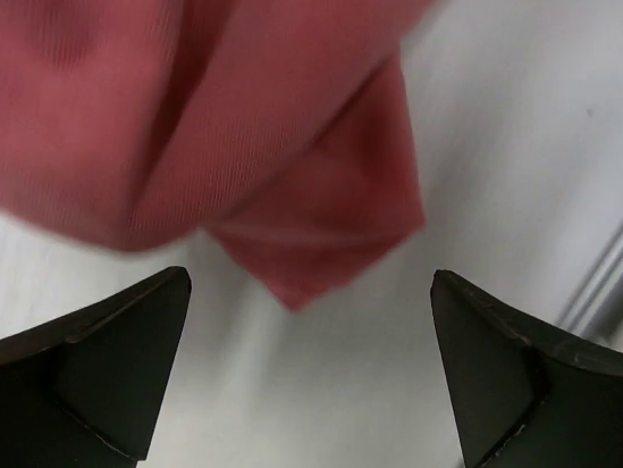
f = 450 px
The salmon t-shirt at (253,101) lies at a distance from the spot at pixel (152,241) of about 5.3cm.
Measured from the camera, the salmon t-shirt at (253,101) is 13.1cm away.
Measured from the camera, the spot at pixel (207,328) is 16.9cm away.
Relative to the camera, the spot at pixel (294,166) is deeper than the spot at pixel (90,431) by 5.8cm.
